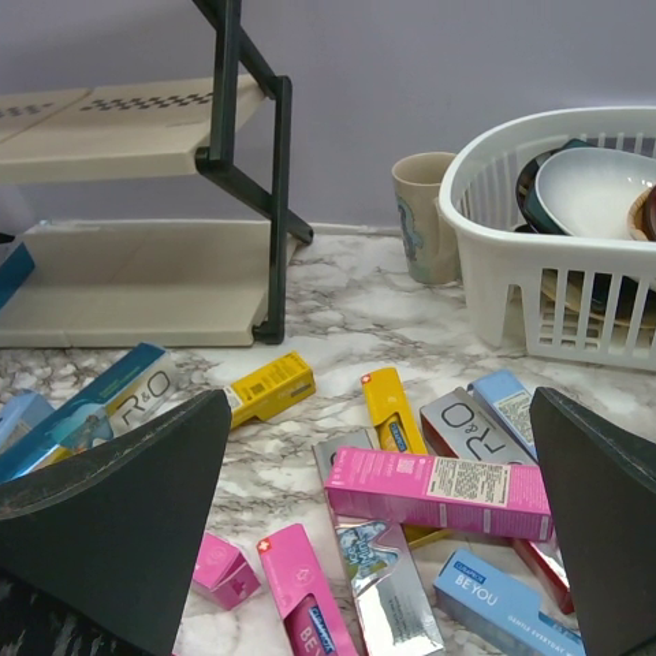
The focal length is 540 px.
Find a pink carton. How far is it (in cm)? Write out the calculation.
Pixel: (405, 488)
Opposite edges: (436, 526), (444, 458)
Span in pixels = √((444 − 436)² + (526 − 458)²) = 68 px
Actual span ≈ 4.8 cm
Depth = focal length × actual span ÷ span in pixels = 540 × 4.8 ÷ 68 = 38.1 cm
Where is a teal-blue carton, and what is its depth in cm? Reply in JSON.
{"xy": [496, 607], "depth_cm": 34.0}
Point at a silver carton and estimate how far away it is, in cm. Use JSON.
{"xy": [399, 627], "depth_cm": 33.6}
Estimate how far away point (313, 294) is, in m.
0.69
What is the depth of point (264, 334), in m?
0.61
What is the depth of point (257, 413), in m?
0.52
